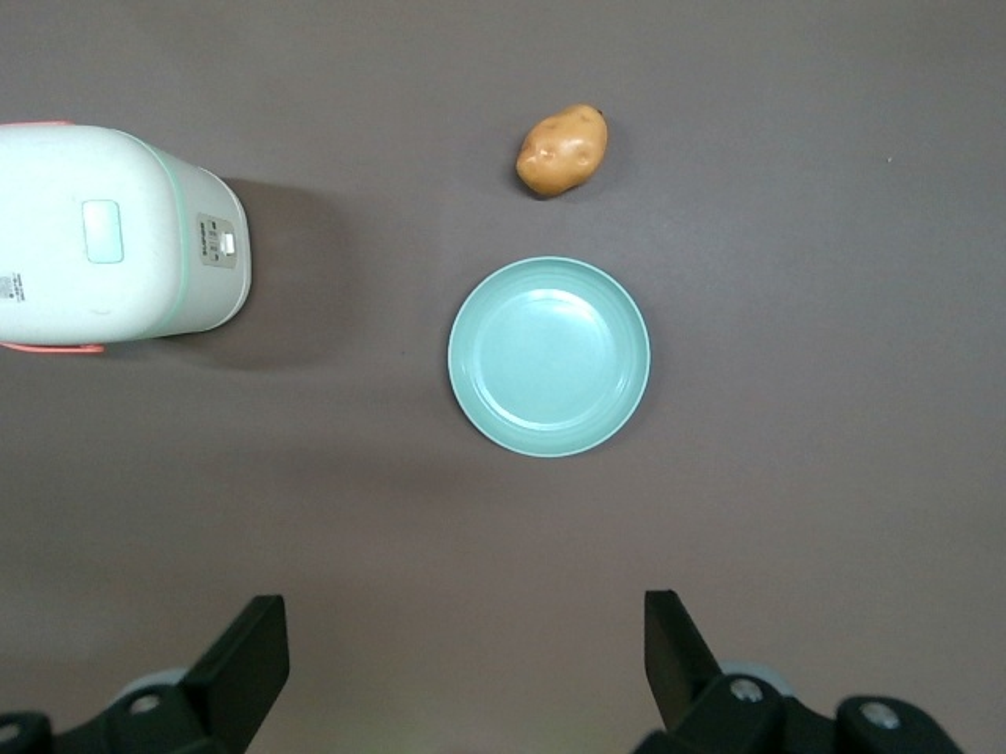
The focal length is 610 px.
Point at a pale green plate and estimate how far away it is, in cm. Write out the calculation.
Location: (549, 355)
Endpoints: (477, 285), (620, 428)
Apparent size = √((620 − 477)² + (428 − 285)²) = 202 px
Real size ≈ 20.0 cm
Depth = focal length × real size / apparent size = 610 × 20.0 / 202 = 60.4 cm
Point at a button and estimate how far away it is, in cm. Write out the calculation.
Location: (102, 231)
Endpoints: (100, 201), (104, 263)
Apparent size = √((104 − 100)² + (263 − 201)²) = 62 px
Real size ≈ 4.5 cm
Depth = focal length × real size / apparent size = 610 × 4.5 / 62 = 44.3 cm
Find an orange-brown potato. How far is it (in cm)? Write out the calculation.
Location: (565, 153)
Endpoints: (518, 173), (608, 128)
Apparent size = √((608 − 518)² + (173 − 128)²) = 101 px
Real size ≈ 9.2 cm
Depth = focal length × real size / apparent size = 610 × 9.2 / 101 = 55.6 cm
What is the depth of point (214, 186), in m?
0.543
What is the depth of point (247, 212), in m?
0.612
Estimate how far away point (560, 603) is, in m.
0.656
